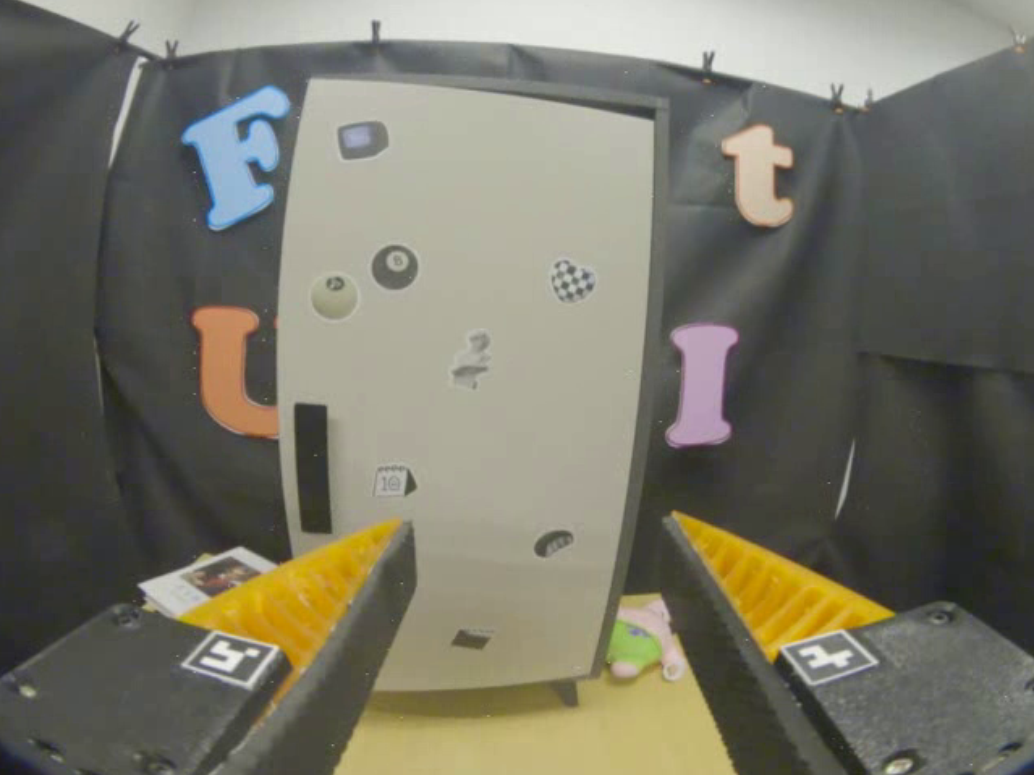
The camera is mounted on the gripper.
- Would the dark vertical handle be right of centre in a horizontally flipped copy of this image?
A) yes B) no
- A) yes
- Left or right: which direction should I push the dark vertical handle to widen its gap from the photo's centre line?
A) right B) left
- B) left
